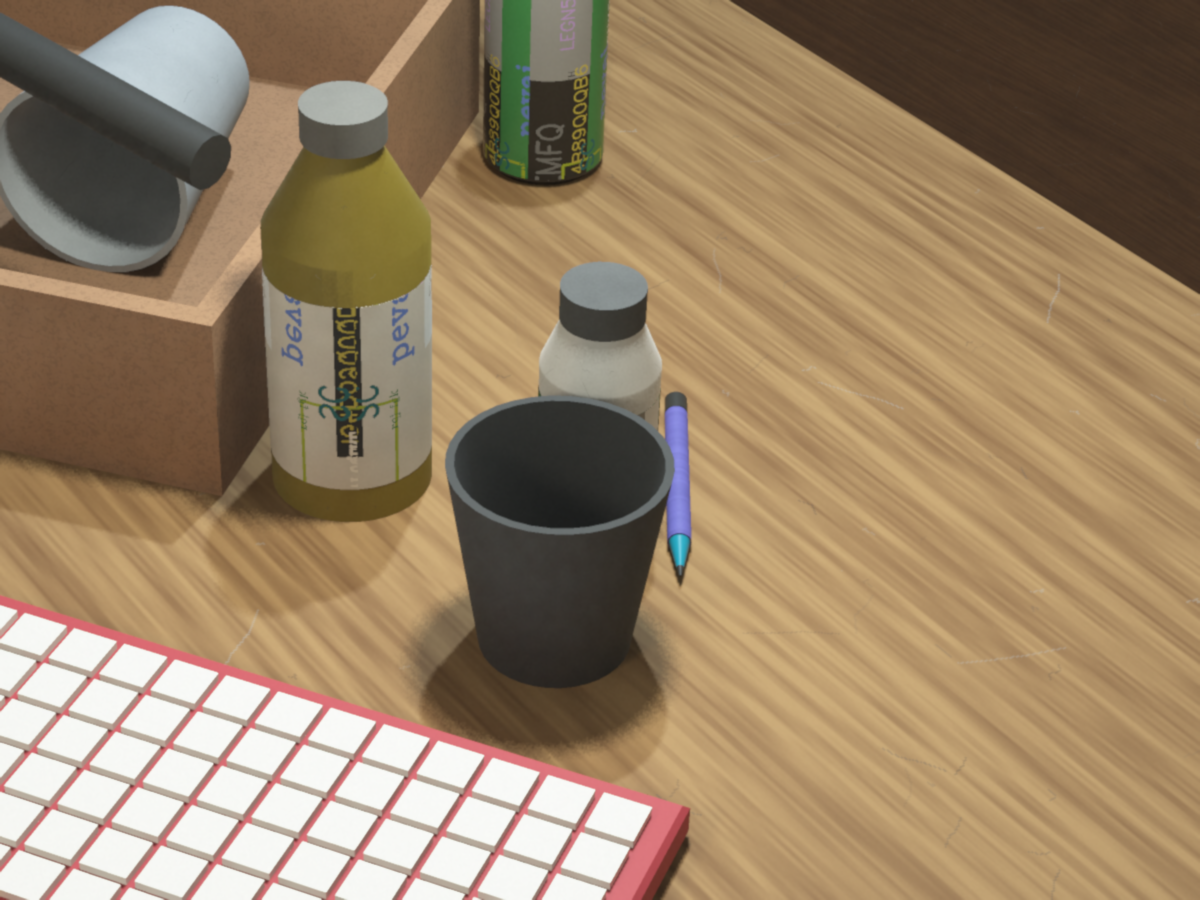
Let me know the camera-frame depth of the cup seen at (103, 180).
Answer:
110.4cm
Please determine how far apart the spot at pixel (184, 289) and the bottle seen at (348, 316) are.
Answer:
18.6cm
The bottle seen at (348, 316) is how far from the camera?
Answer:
89.9cm
